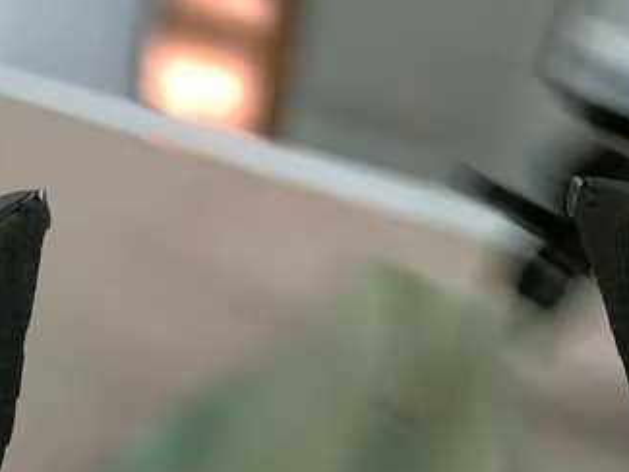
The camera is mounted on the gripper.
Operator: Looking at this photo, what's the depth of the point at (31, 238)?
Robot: 9.2 cm.
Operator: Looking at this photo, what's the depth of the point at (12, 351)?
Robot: 8.4 cm.
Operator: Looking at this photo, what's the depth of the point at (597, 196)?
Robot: 10.2 cm.
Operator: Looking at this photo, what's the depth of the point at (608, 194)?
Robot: 9.9 cm.
